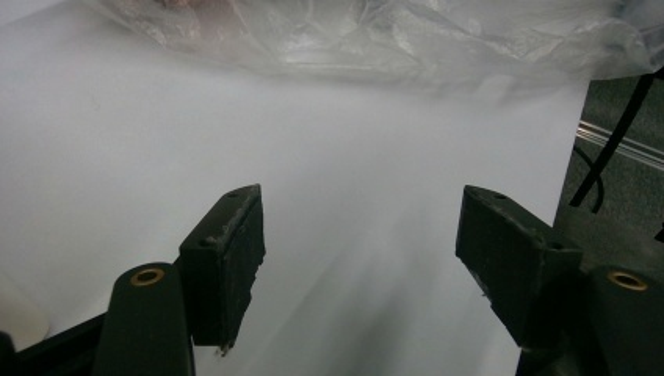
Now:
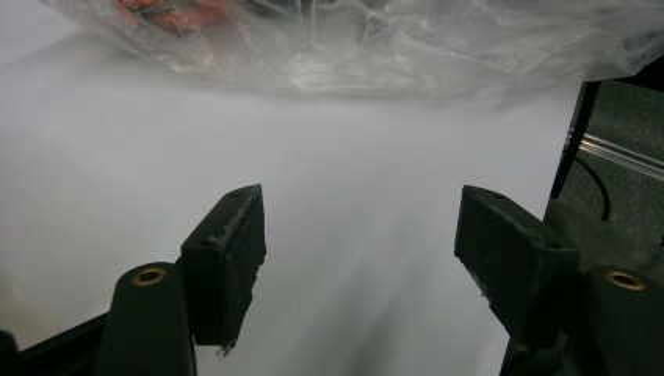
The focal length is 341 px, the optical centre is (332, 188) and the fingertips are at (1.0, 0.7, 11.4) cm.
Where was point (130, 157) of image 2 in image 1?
[122, 139]
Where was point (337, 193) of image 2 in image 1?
[337, 185]
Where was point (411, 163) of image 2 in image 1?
[412, 154]
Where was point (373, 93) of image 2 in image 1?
[371, 76]
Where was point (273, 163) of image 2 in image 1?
[270, 152]
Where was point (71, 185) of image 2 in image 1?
[60, 170]
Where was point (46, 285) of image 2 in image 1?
[37, 279]
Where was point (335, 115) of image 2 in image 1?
[331, 97]
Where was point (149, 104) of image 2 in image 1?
[138, 81]
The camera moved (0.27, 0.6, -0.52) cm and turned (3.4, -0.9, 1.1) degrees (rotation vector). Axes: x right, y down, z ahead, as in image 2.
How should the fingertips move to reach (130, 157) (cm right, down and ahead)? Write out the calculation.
Same point in image 1: (122, 139)
Lens distortion: small
Corrected for the turn = (122, 139) rotated by (-3.4, 0.9, -1.1) degrees = (130, 164)
Parallax in y = 164 − 157 = 7 px, too small to triangulate
Depth by eye ≈ 19.1 cm
Right of the camera = (x − centre x) × depth / focal length = (130 − 332) × 19.1 / 341 = -11.3 cm
Down from the camera = (y − centre y) × depth / focal length = (157 − 188) × 19.1 / 341 = -1.7 cm
Offset = (right, down, depth) − fingertips = (-11.3, -1.7, 19.1) − (1.0, 0.7, 11.4) = (-12.3, -2.4, 7.7) cm
Would closing now pinch that exact spot? no
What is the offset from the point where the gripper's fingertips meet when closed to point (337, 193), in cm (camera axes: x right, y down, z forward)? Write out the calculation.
Same point in image 1: (337, 185)
Lens distortion: small
Corrected for the turn = (337, 185) rotated by (-3.4, 0.9, -1.1) degrees = (343, 205)
Parallax in y = 205 − 193 = 12 px
Pixels from centre = 205 − 188 = 17 px
Depth = (focal length × move down − pixels from centre × move ahead) / parallax = (341 × 0.6 − 17 × (-0.52)) / 12 = (204.6 − (-8.84)) / 12 = 213.44 / 12 = 17.8 cm
Right of the camera = (x − centre x) × depth / focal length = (337 − 332) × 17.8 / 341 = 0.3 cm
Down from the camera = (y − centre y) × depth / focal length = (193 − 188) × 17.8 / 341 = 0.3 cm
Offset = (right, down, depth) − fingertips = (0.3, 0.3, 17.8) − (1.0, 0.7, 11.4) = (-0.7, -0.4, 6.4) cm
Would closing now pinch that exact spot? no
